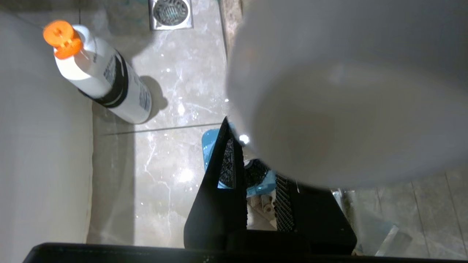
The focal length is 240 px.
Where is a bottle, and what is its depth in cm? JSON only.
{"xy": [93, 66], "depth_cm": 29.0}
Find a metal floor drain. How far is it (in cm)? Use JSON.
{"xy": [169, 11], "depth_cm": 56.6}
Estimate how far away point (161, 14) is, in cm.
56.4
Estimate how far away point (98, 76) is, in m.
0.305
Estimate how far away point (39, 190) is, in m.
0.354
